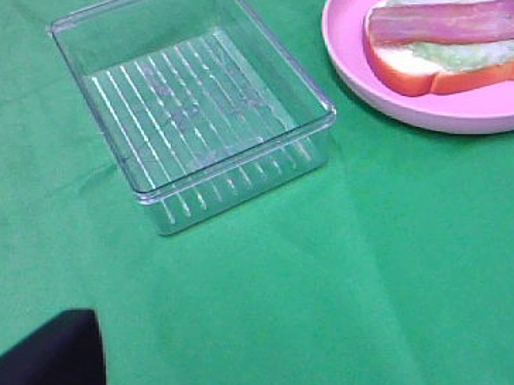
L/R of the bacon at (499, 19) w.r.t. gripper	right
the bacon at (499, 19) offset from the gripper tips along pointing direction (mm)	415
